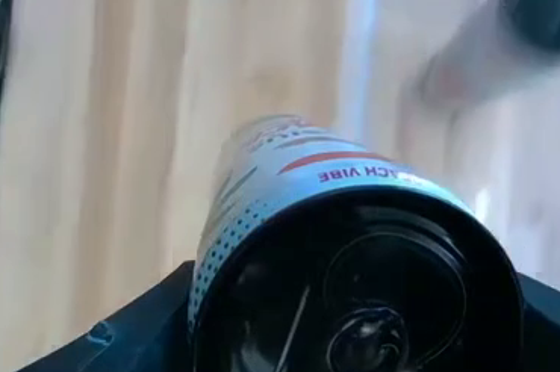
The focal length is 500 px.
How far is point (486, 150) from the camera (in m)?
0.408
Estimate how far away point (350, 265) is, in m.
0.080
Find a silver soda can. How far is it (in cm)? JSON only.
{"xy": [354, 298], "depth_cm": 8.2}
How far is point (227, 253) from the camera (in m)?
0.078
